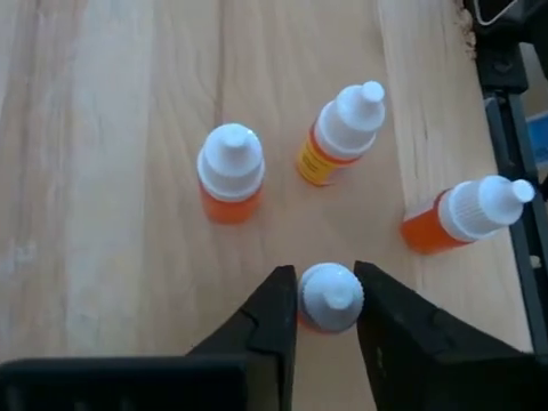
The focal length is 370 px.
**how far between the point at (225, 32) and the point at (361, 122)
a. 44 mm b. 136 mm c. 238 mm d. 77 mm**
d

**Let me know whether the point at (217, 376) is farther from the camera than 20 mm.
a. No b. Yes**
b

**How far off is the point at (168, 330) from the point at (217, 376)?
a. 85 mm b. 169 mm c. 238 mm d. 120 mm**
a

**How far is the point at (54, 271) from the point at (265, 313)?
a. 127 mm b. 76 mm**
b

**Pick the nearer of the point at (265, 313) and the point at (361, 122).
a. the point at (265, 313) b. the point at (361, 122)**
a

